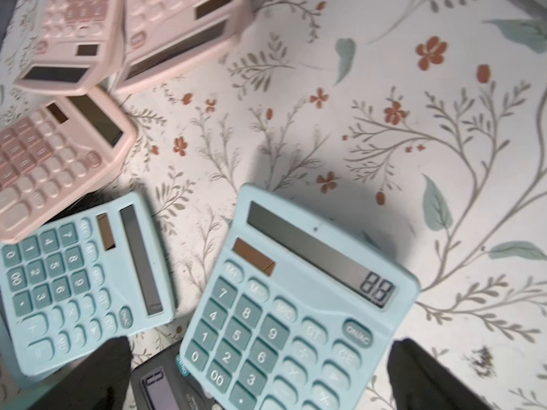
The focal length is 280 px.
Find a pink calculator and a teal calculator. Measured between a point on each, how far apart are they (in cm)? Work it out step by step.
Pink calculator: pixel (59, 155), depth ≈ 28.2 cm
Teal calculator: pixel (307, 300), depth ≈ 18.6 cm
Difference across the image ≈ 25.1 cm
Depth difference = 28.2 - 18.6 = 9.6 cm
Total distance = √(difference across the image² + depth difference²) = √(25.1² + 9.6²) = 26.9 cm
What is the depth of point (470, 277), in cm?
17.0
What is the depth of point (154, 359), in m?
0.249
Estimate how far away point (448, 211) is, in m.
0.173
